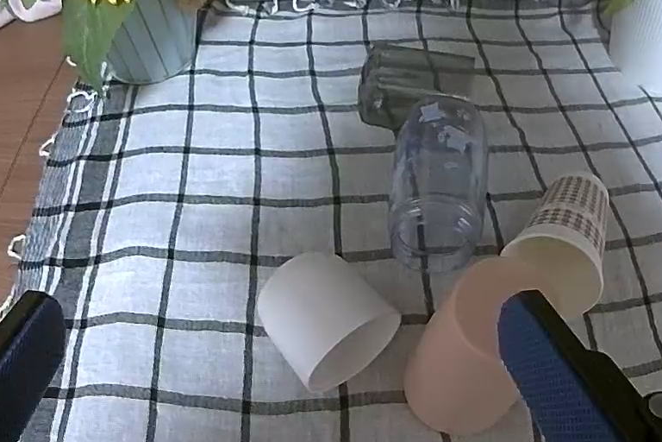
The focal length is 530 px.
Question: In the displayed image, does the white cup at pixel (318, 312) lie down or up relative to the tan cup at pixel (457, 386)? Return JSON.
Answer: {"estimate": "up"}

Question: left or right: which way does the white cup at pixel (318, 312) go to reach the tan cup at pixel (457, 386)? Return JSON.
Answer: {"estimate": "right"}

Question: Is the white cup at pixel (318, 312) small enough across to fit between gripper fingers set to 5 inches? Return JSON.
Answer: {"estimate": true}

